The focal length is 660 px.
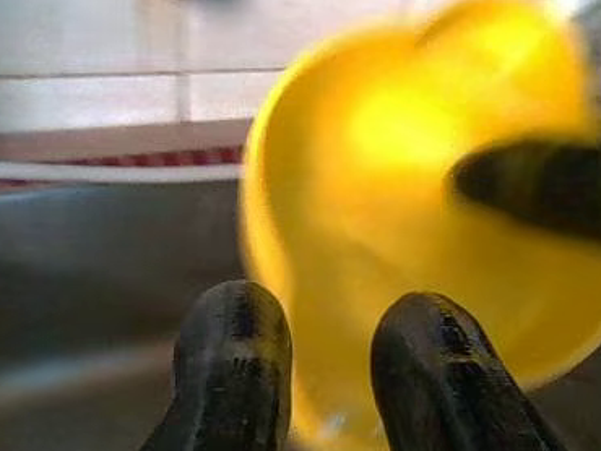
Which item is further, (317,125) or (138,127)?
(138,127)

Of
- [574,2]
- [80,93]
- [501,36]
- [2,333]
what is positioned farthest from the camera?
[574,2]

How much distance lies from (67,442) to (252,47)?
0.32m

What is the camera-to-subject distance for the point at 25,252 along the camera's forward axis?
0.40 m

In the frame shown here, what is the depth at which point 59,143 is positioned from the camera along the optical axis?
45.2 centimetres

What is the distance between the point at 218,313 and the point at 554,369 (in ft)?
0.41

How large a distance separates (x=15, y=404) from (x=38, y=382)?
0.02m

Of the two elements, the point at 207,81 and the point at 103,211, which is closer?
the point at 103,211

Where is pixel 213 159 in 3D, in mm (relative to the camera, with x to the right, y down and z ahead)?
(-59, -44, 445)

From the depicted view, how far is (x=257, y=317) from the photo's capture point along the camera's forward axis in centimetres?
9.0

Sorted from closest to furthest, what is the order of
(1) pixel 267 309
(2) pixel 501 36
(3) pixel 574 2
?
1. (1) pixel 267 309
2. (2) pixel 501 36
3. (3) pixel 574 2

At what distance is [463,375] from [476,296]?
144 millimetres

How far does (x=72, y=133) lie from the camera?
46.8 cm

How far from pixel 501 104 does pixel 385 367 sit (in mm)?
157

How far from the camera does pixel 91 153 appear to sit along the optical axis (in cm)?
44.6

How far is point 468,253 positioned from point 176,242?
26.4 cm

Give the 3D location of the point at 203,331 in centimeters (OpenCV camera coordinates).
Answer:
(-1.3, 1.4, 8.7)

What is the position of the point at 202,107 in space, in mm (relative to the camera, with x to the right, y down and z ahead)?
(-77, -90, 514)

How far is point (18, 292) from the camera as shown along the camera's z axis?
16.07 inches

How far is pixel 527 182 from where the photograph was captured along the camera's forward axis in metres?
0.20

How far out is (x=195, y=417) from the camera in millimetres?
67

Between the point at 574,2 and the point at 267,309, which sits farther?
the point at 574,2

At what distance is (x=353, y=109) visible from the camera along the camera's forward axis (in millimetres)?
231
